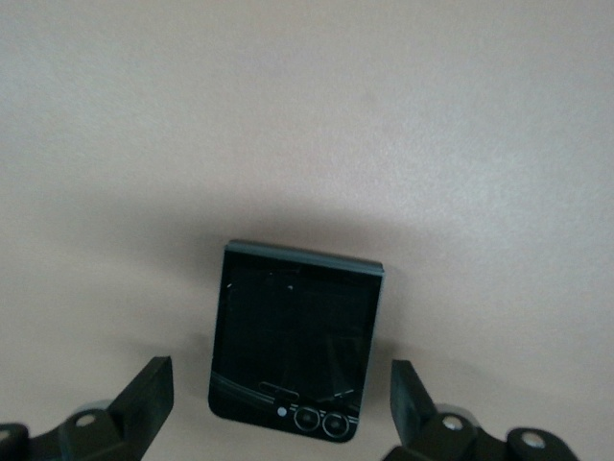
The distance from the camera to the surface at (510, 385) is 16.9 cm.
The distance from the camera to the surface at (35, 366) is 19.7 cm.
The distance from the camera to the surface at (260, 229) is 17.9 cm.
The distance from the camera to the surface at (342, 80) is 16.9 cm.
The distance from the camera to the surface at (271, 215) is 17.8 cm.
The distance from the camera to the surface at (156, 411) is 13.5 cm.
